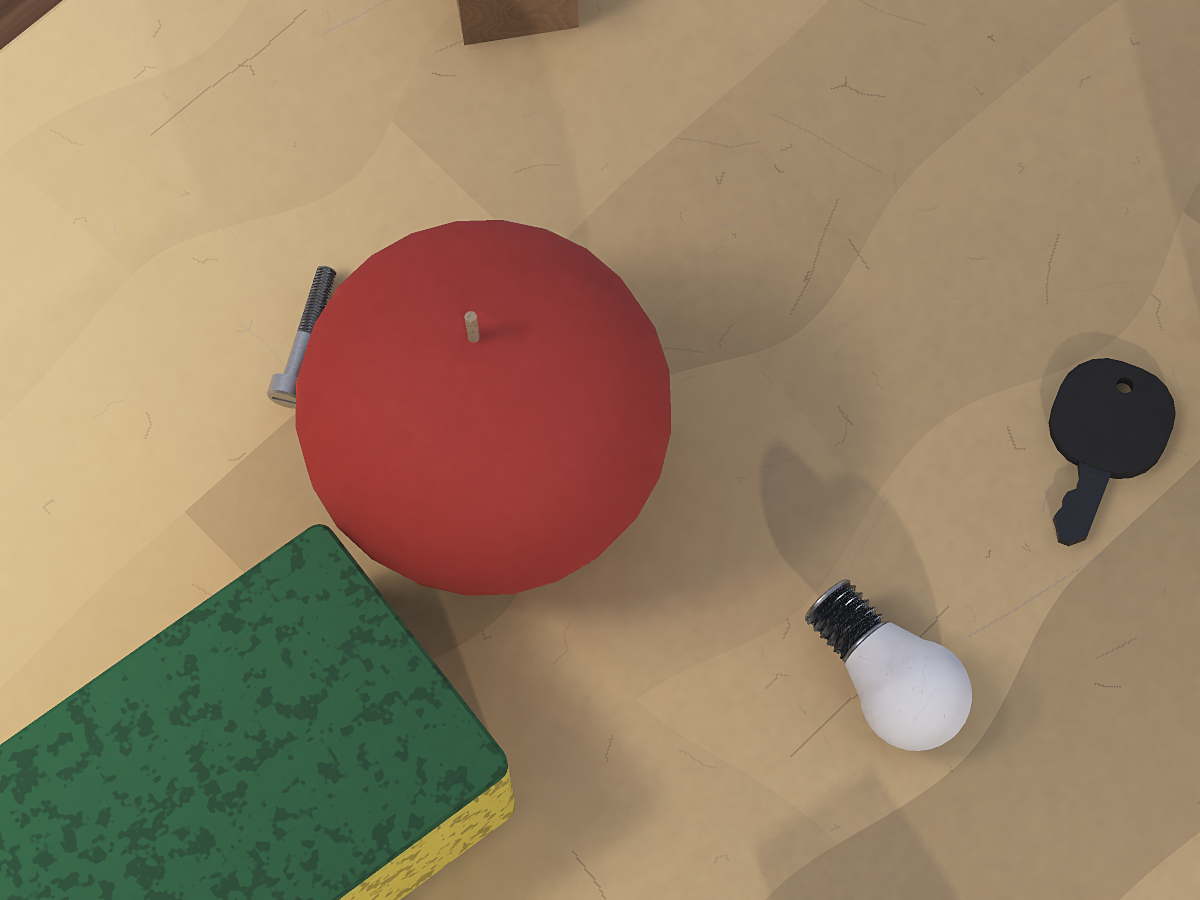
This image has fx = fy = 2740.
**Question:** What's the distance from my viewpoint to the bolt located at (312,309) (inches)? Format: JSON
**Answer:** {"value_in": 25.5}

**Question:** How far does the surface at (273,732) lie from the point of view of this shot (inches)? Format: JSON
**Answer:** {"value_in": 22.6}

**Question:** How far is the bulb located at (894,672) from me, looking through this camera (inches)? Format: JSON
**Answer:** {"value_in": 23.4}

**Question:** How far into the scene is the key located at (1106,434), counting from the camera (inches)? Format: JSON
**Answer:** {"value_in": 25.0}

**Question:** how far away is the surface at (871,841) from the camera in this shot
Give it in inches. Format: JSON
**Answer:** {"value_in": 23.8}

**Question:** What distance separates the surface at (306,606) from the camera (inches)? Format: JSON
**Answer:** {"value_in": 23.0}

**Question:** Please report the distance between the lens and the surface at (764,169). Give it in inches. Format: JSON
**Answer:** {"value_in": 26.3}

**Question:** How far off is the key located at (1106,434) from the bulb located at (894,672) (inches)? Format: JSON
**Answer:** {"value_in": 3.3}

